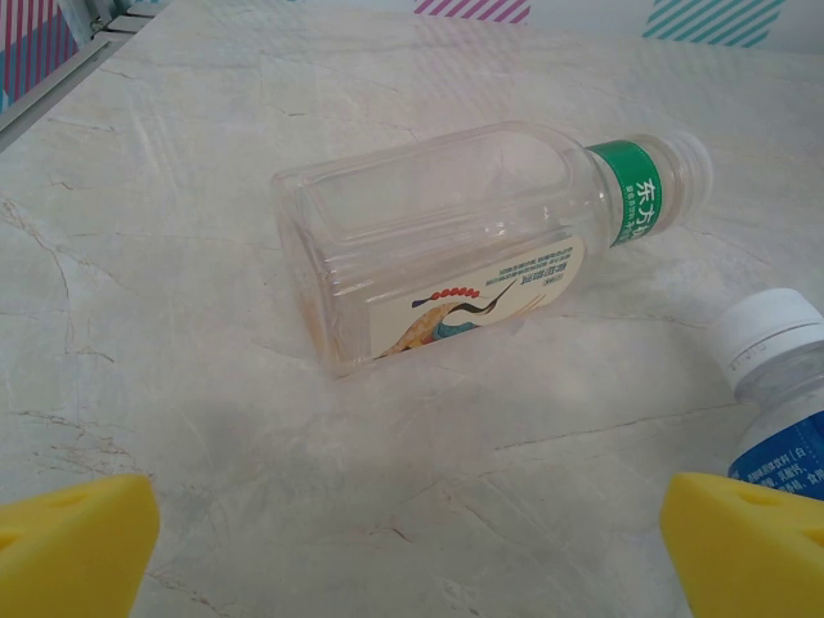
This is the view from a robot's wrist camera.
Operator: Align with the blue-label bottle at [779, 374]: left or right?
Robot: Right.
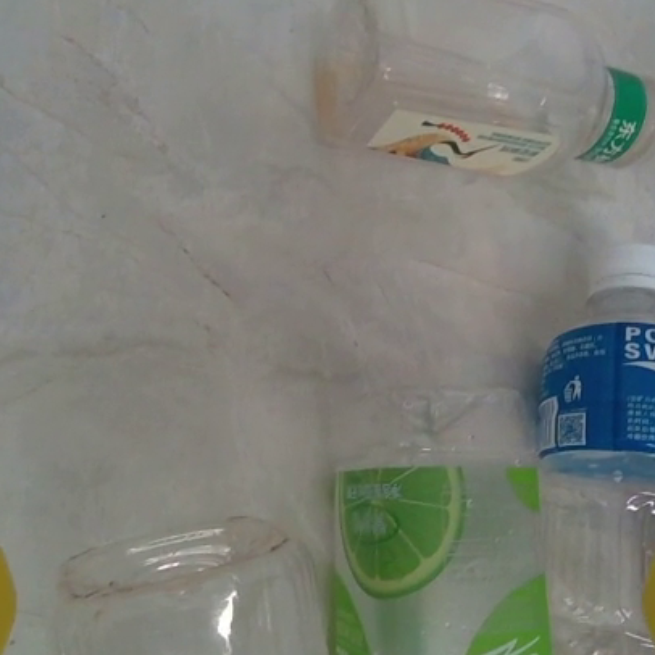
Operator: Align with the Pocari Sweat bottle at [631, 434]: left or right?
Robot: Right.
